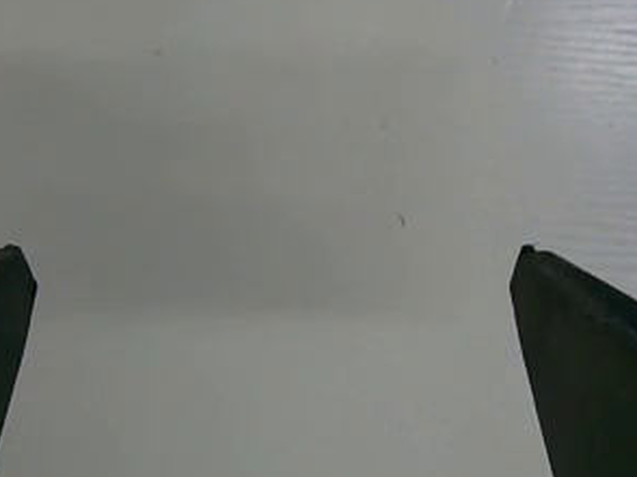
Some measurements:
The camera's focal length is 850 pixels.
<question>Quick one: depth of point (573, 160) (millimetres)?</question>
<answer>288</answer>
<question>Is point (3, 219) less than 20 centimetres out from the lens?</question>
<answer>no</answer>
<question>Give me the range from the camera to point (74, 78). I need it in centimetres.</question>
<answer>30.6</answer>
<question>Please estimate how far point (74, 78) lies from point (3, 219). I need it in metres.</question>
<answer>0.063</answer>
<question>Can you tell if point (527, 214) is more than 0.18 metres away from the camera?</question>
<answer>yes</answer>
